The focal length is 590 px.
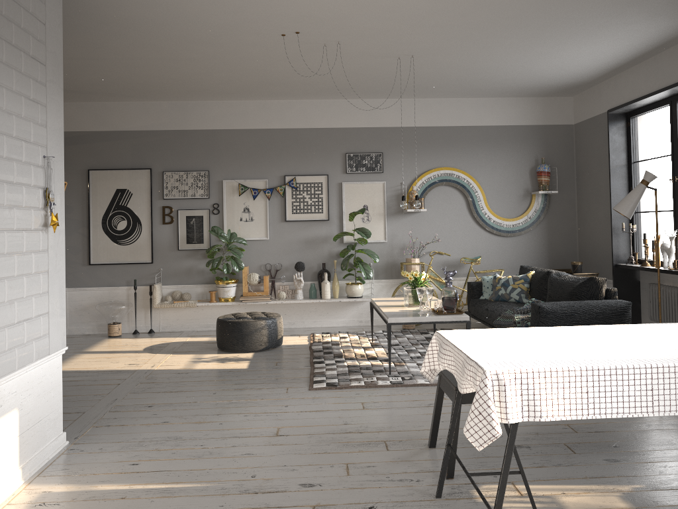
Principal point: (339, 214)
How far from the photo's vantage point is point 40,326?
3274 millimetres

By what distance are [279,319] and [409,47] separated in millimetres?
3142

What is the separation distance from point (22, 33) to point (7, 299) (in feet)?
4.62

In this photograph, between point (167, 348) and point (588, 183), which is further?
point (588, 183)

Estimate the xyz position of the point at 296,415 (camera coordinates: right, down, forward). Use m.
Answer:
(-0.29, 1.40, 4.08)

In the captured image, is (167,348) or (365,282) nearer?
(167,348)

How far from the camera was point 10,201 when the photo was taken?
2.98 m

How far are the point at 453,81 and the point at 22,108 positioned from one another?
4.99 m

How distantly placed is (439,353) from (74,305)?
6285 millimetres

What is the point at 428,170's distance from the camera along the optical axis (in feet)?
25.7

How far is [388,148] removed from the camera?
7.81m

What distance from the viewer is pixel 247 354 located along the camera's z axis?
610 centimetres

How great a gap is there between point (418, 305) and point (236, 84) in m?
3.33

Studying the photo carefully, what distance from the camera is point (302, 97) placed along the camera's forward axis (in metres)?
7.60

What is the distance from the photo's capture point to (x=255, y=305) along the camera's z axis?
25.2 feet

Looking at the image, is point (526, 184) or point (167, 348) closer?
point (167, 348)

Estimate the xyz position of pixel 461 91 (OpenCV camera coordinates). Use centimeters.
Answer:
(156, -157, 750)

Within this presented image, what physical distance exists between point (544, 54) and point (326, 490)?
4.75 m

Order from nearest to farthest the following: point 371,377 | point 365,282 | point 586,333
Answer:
point 586,333 < point 371,377 < point 365,282

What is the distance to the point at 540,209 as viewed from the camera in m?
7.85

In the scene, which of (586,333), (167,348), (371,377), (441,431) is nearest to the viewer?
(586,333)

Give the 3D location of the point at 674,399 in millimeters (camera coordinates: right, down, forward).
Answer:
(1187, 656, 2073)

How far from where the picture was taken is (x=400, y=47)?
5585 mm
